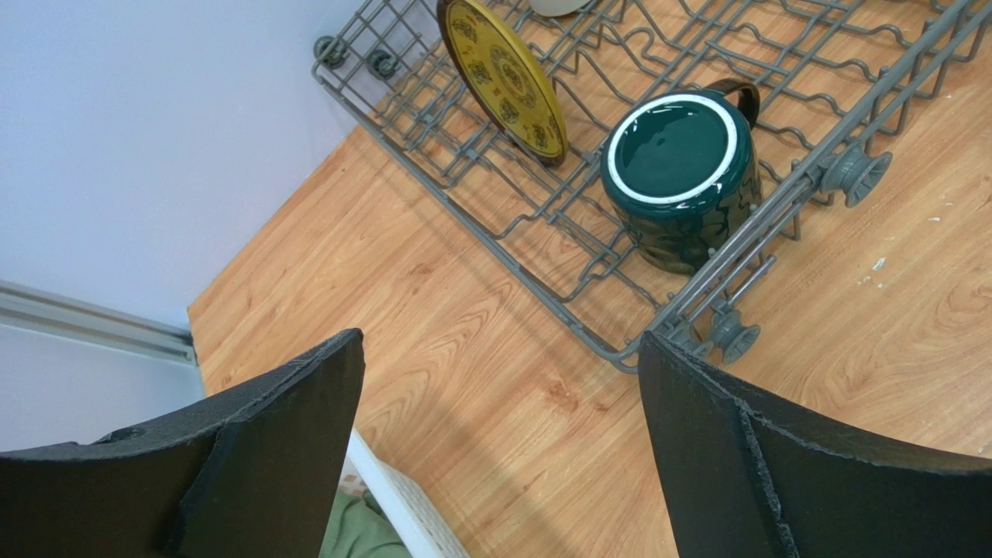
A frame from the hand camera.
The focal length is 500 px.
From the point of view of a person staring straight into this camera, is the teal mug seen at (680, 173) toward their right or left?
Left.
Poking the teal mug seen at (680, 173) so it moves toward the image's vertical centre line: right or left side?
Right.
